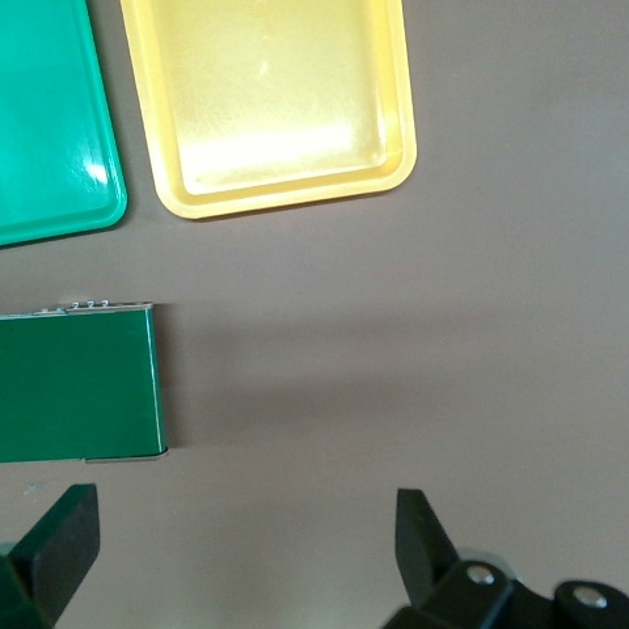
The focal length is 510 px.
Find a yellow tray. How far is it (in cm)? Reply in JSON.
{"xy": [277, 104], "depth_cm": 51.6}
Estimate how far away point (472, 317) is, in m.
0.555
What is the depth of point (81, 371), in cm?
49.8
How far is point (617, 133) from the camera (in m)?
0.521
